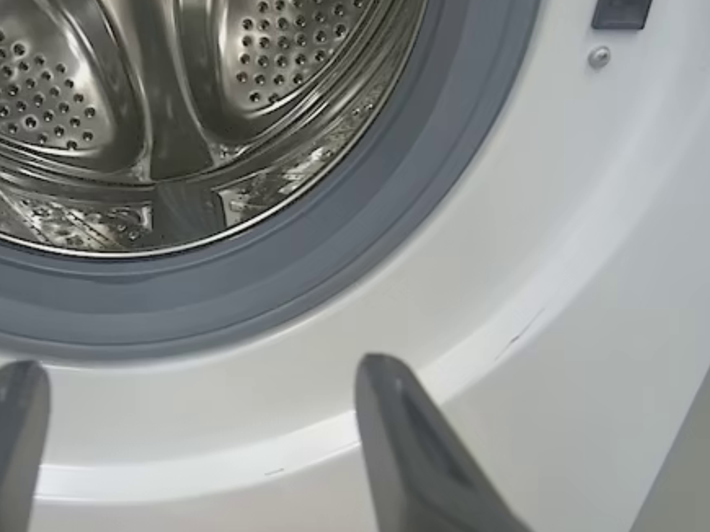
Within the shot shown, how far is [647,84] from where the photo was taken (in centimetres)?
33.4

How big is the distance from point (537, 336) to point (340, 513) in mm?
137

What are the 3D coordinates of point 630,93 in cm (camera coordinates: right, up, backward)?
(10.5, 6.7, -33.6)

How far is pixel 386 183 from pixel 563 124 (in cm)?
7.4

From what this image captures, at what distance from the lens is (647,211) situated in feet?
1.164

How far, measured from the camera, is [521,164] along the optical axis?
34.9 cm

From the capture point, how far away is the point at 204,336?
1.223ft

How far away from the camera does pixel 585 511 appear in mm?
436

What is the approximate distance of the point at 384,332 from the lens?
38.3cm

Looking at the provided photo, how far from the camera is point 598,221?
36.4cm

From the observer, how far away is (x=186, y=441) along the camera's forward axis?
1.307 ft

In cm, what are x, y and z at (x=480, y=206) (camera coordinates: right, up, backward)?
(5.2, 2.5, -35.7)

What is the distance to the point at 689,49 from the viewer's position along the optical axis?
32.5cm

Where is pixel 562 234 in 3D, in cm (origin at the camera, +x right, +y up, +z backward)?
(8.8, 1.3, -36.9)
